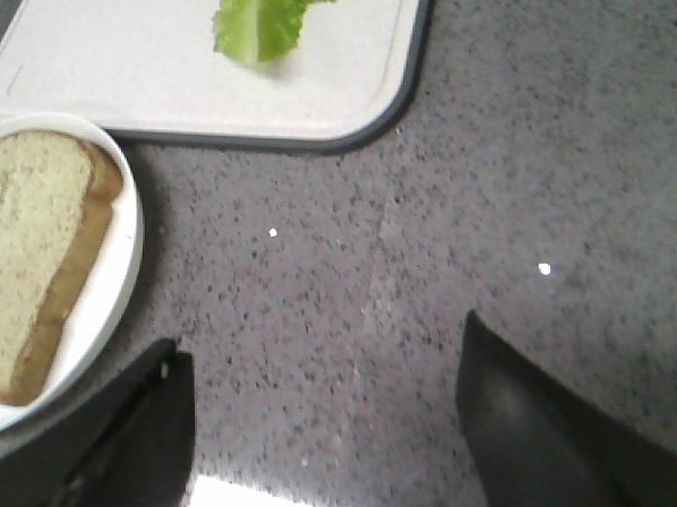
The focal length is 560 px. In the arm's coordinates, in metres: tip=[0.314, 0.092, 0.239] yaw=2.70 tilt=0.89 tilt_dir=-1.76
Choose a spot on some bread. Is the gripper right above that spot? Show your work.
Bread: at (32, 200)
Where the gripper would land: (422, 444)
Offset right in the image ≈ -0.194 m
Offset up in the image ≈ 0.133 m
Image right, in the arm's axes = (cos(yaw), sin(yaw)) = (cos(2.70), sin(2.70)) = (-0.904, 0.427)
Image up, in the arm's axes = (-sin(yaw), cos(yaw)) = (-0.427, -0.904)
Move = offset right × image right + offset up × image up = -0.194 × (-0.904, 0.427) + 0.133 × (-0.427, -0.904) = (0.119, -0.203) m
Target = tip + move = (0.314, 0.092) + (0.119, -0.203) = (0.433, -0.111) m
Length of the move = √(0.119² + (-0.203)²) = 0.235 m
Lined up (within 0.02 m)? 0.235 ≥ 0.02, so no
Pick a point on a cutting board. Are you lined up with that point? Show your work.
Cutting board: at (106, 43)
Where the gripper would land: (422, 444)
Offset right in the image ≈ -0.177 m
Offset up in the image ≈ 0.257 m
Image right, in the arm's axes = (cos(yaw), sin(yaw)) = (cos(2.70), sin(2.70)) = (-0.904, 0.427)
Image up, in the arm's axes = (-sin(yaw), cos(yaw)) = (-0.427, -0.904)
Move = offset right × image right + offset up × image up = -0.177 × (-0.904, 0.427) + 0.257 × (-0.427, -0.904) = (0.050, -0.308) m
Target = tip + move = (0.314, 0.092) + (0.050, -0.308) = (0.364, -0.216) m
Length of the move = √(0.050² + (-0.308)²) = 0.312 m
Lined up (within 0.02 m)? 0.312 ≥ 0.02, so no
